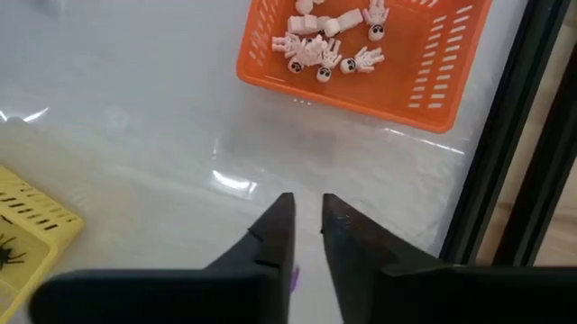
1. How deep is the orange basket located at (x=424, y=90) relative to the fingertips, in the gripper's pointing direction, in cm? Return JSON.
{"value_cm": 14.0}
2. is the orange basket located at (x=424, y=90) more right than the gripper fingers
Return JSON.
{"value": true}
